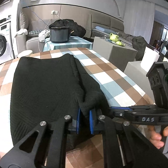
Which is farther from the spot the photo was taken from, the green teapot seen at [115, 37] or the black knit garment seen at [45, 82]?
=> the green teapot
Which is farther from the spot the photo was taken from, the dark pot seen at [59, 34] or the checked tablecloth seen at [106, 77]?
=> the dark pot
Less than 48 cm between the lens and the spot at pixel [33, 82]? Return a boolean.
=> true
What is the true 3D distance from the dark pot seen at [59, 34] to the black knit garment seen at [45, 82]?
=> 92.6 cm
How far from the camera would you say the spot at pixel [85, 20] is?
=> 204.8 cm
